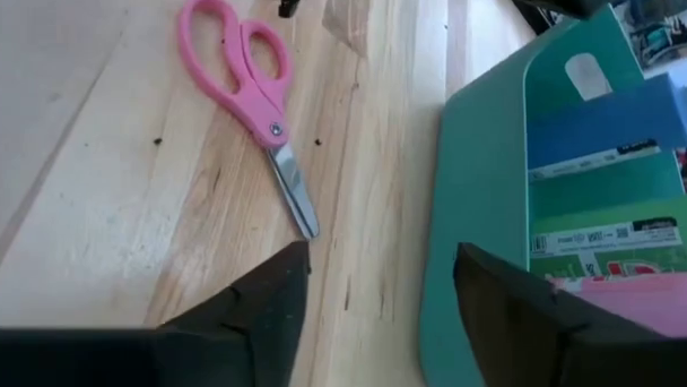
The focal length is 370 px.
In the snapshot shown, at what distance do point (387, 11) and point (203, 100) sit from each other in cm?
18.3

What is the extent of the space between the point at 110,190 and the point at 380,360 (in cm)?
15.5

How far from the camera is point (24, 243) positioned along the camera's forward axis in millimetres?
113

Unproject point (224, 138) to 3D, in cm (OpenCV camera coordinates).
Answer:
(-5.4, -2.5, 16.7)

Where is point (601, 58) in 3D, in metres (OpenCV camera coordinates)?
(0.195, -0.102, 0.272)

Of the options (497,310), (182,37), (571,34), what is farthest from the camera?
(571,34)

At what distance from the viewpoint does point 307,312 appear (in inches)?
6.92

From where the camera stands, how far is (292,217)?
0.597 feet

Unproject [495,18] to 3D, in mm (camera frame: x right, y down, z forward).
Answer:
(187, -214, 445)

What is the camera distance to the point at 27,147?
11.9 cm

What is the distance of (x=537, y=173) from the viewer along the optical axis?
28.2 centimetres

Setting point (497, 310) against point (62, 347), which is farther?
point (497, 310)

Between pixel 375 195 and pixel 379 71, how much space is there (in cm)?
9.3

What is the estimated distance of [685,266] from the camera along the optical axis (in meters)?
0.200

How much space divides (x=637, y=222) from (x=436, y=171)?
125 millimetres

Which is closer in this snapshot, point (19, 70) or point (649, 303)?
point (19, 70)

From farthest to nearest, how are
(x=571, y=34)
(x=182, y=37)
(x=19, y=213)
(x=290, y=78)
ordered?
(x=571, y=34), (x=290, y=78), (x=182, y=37), (x=19, y=213)

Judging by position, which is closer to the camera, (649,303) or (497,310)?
(497,310)

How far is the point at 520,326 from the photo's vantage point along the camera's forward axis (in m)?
0.070

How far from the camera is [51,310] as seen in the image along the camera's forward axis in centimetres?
11.4

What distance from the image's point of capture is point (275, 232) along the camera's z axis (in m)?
0.174

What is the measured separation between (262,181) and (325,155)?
0.045m

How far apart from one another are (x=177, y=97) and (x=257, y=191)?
53mm
